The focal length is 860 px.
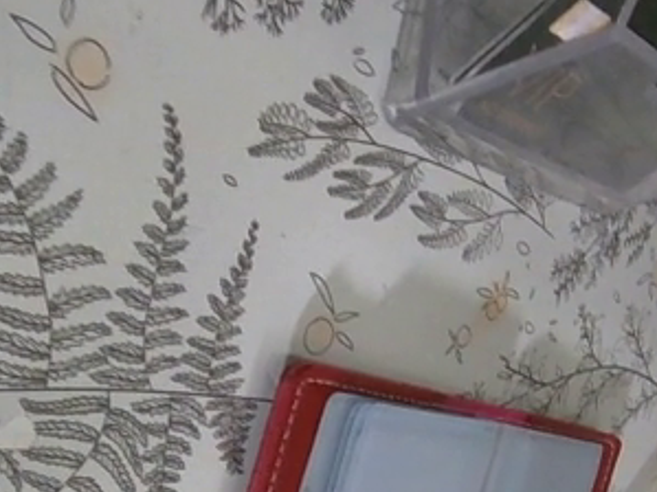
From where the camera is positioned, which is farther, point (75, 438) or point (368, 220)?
point (368, 220)

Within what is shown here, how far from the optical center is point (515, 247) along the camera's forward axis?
0.741 feet

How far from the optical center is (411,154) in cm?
19.0

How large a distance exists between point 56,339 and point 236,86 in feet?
0.177

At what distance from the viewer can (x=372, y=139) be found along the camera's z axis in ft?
0.592

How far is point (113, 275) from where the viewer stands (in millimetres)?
139

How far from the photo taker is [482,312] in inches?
8.69

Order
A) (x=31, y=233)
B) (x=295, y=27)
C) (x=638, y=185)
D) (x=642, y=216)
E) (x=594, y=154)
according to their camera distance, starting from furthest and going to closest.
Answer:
(x=642, y=216)
(x=638, y=185)
(x=594, y=154)
(x=295, y=27)
(x=31, y=233)

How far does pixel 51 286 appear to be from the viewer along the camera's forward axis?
13.1 centimetres

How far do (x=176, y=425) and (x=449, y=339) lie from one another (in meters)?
0.082

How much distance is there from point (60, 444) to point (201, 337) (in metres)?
0.032

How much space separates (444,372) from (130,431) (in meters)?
0.092

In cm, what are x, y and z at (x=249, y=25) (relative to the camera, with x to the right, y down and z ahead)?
(-1.4, -3.8, 15.3)

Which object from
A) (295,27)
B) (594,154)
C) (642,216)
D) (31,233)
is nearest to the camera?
(31,233)

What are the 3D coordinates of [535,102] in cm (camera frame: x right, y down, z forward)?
(4.0, -2.7, 17.4)

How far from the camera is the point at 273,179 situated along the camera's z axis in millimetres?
162

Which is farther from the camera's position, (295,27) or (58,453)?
(295,27)

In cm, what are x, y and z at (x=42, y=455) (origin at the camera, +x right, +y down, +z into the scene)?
(-4.6, 3.4, 13.3)

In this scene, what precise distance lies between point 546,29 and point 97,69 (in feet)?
0.284

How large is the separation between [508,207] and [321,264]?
67mm

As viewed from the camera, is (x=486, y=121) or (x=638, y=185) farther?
(x=638, y=185)

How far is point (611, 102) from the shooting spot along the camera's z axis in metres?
0.176

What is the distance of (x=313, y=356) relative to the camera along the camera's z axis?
0.177 m
